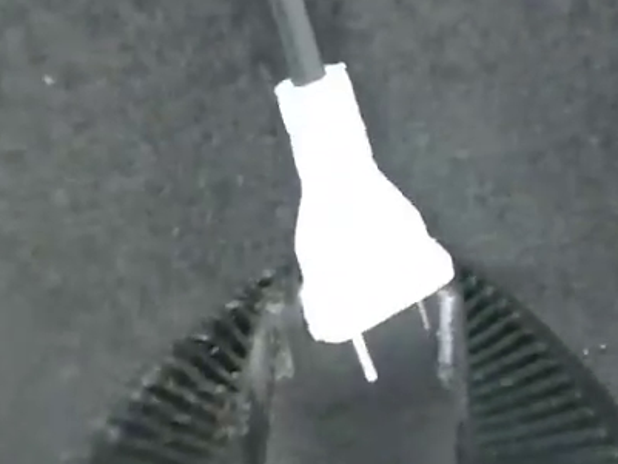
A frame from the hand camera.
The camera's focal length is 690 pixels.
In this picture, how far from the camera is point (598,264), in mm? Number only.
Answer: 123
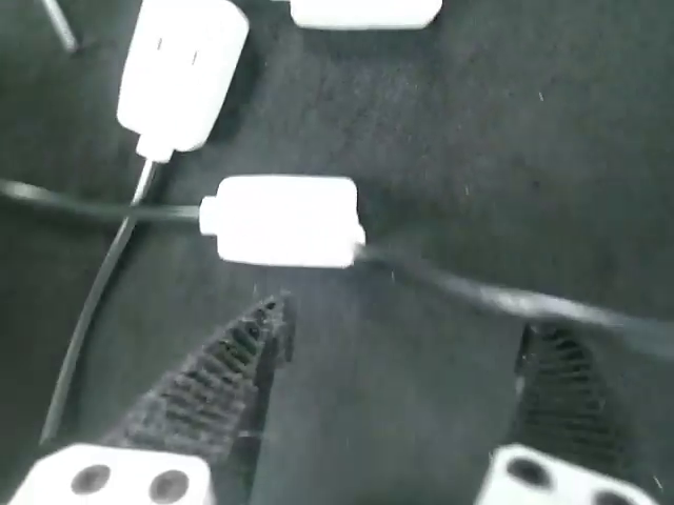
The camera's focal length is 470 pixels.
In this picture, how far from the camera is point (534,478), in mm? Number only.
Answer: 74
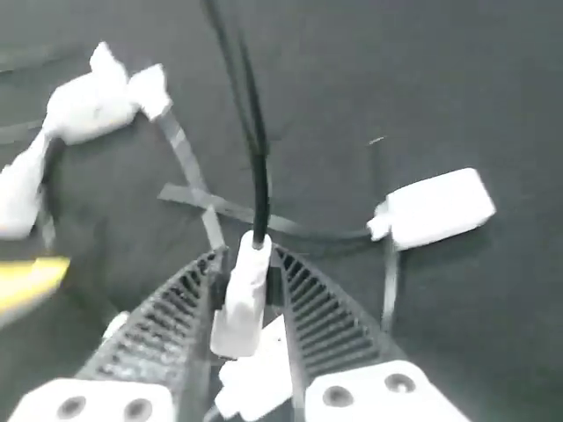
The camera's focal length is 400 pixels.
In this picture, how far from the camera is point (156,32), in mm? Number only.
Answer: 339
